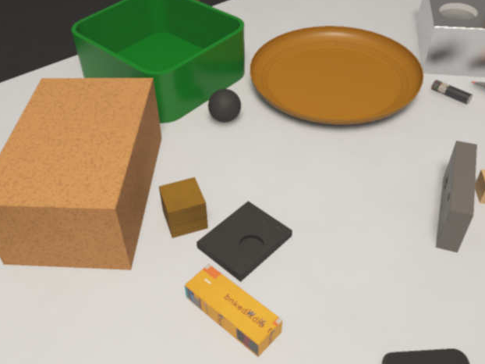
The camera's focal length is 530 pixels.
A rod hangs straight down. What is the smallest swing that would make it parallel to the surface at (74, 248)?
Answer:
0 degrees
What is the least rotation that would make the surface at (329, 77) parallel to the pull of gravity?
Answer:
90 degrees
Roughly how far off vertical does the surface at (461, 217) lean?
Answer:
1 degree
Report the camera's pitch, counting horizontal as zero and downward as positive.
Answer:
45 degrees
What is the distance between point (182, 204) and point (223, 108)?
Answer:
174 mm
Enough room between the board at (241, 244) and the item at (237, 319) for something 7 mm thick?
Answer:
yes
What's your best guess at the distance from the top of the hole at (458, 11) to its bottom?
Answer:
8 mm
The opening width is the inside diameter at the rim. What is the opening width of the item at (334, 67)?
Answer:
226 mm
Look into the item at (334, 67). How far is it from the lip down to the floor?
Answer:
21 mm
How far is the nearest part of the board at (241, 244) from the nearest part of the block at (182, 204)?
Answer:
10 mm
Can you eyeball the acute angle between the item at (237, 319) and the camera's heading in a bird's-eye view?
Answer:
48 degrees
